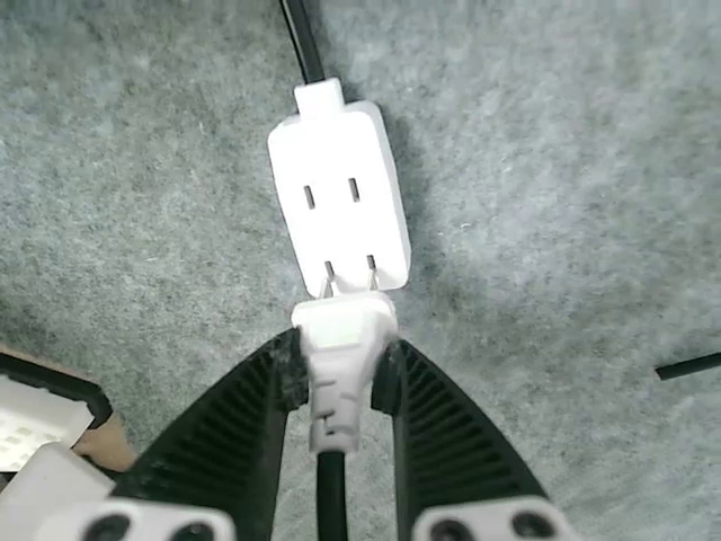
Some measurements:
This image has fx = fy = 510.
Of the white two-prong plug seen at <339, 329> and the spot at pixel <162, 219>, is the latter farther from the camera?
Yes
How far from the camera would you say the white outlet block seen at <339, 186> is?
About 129 mm
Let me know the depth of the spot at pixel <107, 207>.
About 158 mm
